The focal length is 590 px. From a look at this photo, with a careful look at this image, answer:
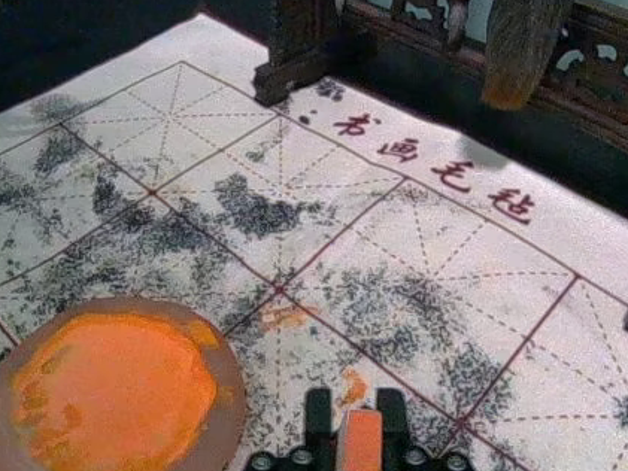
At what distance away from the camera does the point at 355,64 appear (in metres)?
0.404

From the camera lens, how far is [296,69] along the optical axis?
374mm

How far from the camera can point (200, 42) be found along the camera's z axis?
434 millimetres

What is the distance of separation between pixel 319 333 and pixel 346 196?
3.43 inches

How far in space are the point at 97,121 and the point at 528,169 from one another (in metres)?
0.263

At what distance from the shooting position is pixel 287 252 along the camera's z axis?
0.953ft

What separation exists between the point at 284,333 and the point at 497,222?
0.401 feet

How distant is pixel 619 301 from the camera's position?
0.262 metres

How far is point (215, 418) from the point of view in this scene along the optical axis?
0.707ft

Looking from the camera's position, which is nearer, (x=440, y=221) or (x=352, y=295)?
(x=352, y=295)

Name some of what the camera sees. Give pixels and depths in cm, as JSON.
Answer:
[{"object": "block", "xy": [363, 446], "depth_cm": 14.6}, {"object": "ink dish", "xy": [112, 422], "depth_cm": 21.5}]

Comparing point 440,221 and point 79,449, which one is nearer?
point 79,449

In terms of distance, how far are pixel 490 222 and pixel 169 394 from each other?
174mm

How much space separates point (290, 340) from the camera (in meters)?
0.256

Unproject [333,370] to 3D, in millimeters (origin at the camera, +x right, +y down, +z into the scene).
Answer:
(8, 56, 245)

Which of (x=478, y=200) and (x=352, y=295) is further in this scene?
(x=478, y=200)

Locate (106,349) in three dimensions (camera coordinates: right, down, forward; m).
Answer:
(-0.083, 0.045, 0.236)

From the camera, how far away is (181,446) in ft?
0.682
